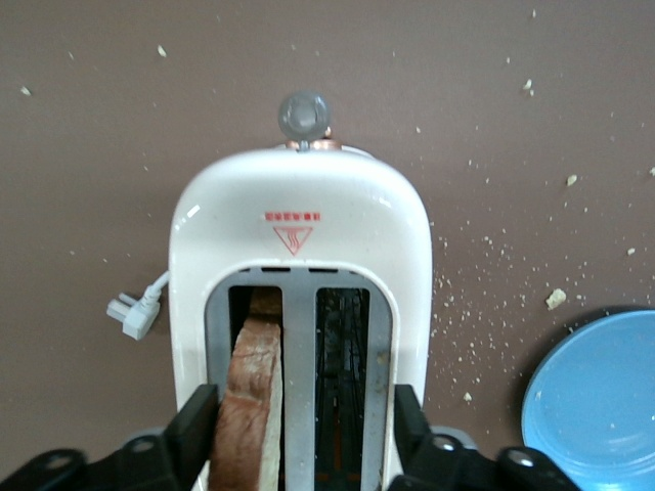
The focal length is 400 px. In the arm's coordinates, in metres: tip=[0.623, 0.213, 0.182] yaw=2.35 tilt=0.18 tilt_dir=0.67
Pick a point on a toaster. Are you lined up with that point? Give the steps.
Toaster: pixel (297, 226)
Spot straight below the gripper: (311, 360)
Gap right in the image ~ -0.003 m
Gap up in the image ~ 0.068 m
Image right, in the arm's axes = (cos(yaw), sin(yaw)) = (cos(2.35), sin(2.35)) = (-0.703, 0.711)
Image up, in the arm's axes = (-sin(yaw), cos(yaw)) = (-0.711, -0.703)
Move = gap right * image right + gap up * image up = -0.003 * (-0.703, 0.711) + 0.068 * (-0.711, -0.703) = (-0.046, -0.050) m
Goal = tip + move = (0.623, 0.213) + (-0.046, -0.050) = (0.577, 0.163) m
Length of the move = sqrt((-0.046)**2 + (-0.050)**2) = 0.068 m
Lined up (within 0.02 m)? 0.068 >= 0.02, so no
